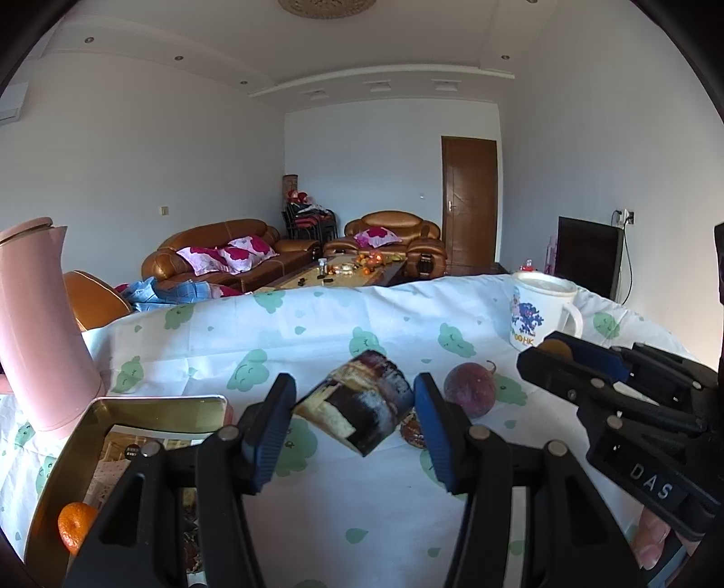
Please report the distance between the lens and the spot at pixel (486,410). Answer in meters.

0.2

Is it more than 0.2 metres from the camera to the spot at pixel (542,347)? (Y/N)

N

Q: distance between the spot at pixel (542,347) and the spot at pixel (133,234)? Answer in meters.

2.9

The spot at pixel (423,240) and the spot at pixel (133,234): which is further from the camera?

spot at pixel (423,240)

